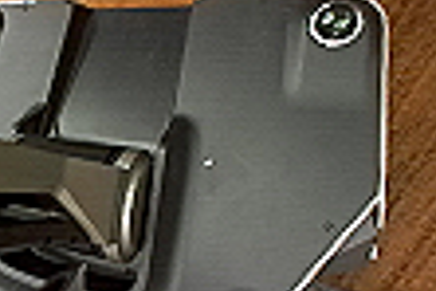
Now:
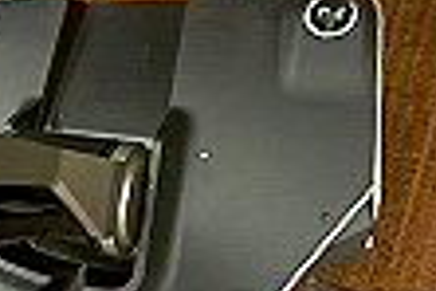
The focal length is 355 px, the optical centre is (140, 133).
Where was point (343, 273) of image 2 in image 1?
hidden
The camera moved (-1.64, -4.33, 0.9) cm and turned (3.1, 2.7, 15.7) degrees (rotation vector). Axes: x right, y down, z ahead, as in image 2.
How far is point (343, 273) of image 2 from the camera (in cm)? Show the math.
In image 1: hidden, so can't triangulate
Depth ≈ 62.5 cm
